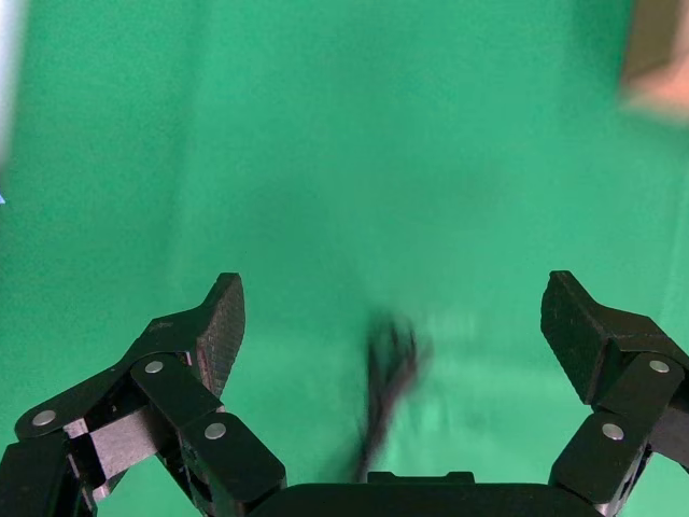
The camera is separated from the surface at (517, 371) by 12.3 inches.
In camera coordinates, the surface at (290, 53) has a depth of 10.8 inches.
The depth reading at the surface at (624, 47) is 12.1 inches.
